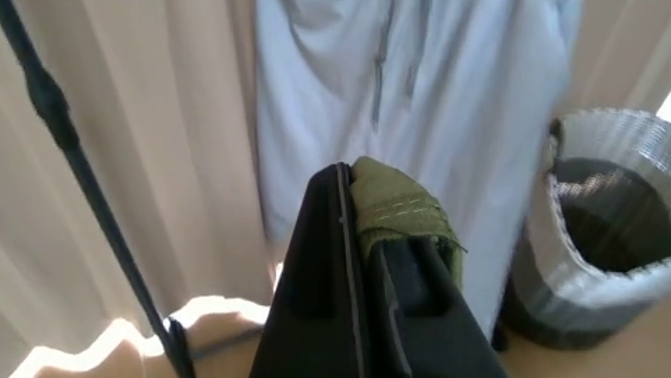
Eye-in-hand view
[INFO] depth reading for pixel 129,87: 0.751 m
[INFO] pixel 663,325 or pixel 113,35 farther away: pixel 663,325
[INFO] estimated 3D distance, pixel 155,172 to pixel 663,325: 1.288 m
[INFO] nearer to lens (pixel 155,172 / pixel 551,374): pixel 155,172
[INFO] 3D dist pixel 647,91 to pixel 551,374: 0.855 m
